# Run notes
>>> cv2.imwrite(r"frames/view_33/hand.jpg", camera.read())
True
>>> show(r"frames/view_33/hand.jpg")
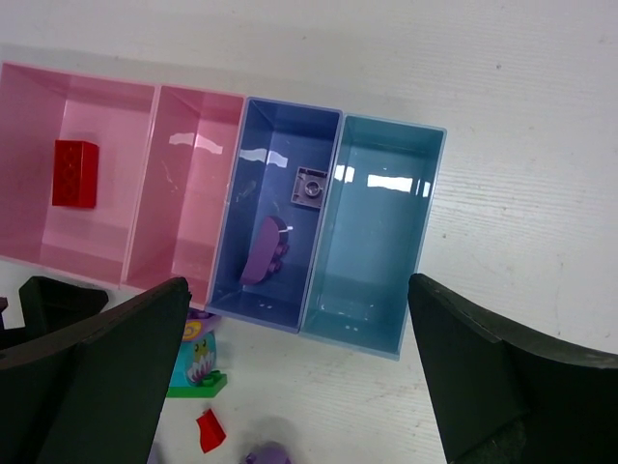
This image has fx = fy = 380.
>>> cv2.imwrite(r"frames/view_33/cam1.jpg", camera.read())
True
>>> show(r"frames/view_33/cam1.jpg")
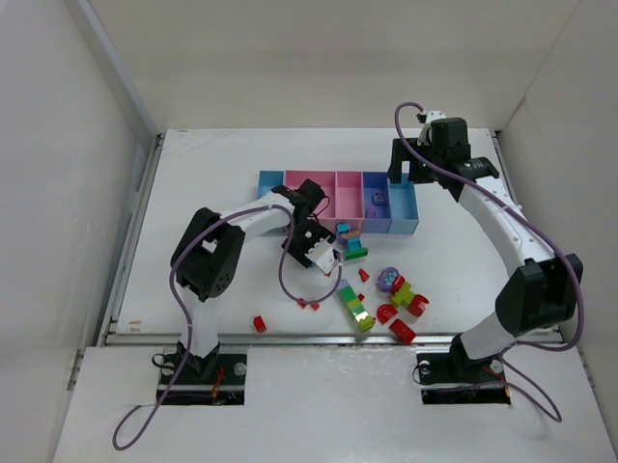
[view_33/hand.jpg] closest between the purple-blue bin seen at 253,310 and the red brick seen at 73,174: purple-blue bin
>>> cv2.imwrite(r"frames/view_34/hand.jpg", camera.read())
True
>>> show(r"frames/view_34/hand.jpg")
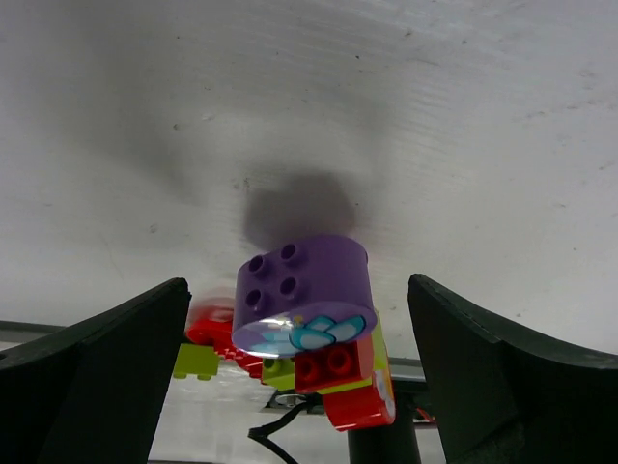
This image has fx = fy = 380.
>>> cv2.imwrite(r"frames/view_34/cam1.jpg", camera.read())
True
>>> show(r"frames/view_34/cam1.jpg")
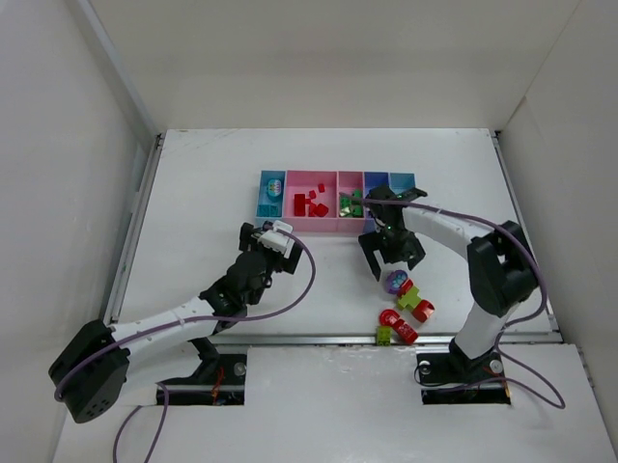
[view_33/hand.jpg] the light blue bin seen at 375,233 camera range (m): 0.341
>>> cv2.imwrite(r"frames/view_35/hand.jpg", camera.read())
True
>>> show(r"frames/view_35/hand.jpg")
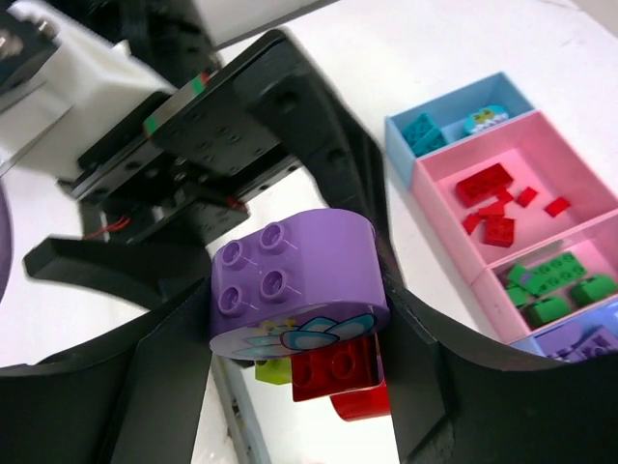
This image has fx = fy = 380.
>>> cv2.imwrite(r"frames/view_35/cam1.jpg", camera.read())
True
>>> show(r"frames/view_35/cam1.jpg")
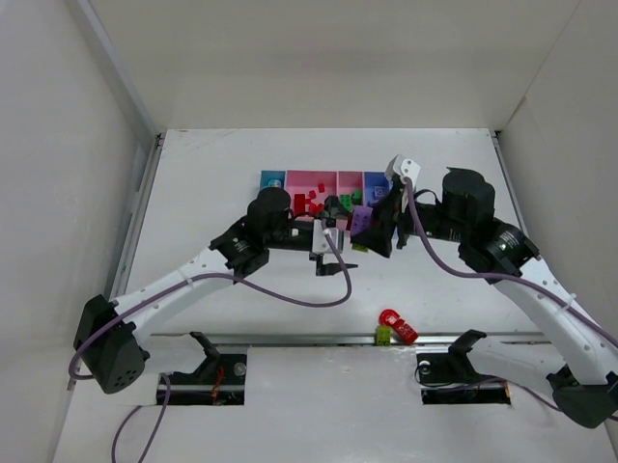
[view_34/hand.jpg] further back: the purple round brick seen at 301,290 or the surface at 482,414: purple round brick seen at 301,290
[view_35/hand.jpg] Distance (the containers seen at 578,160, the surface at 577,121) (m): 0.142
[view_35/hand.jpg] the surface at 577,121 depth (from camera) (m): 0.525
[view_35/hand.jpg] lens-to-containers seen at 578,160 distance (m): 0.425
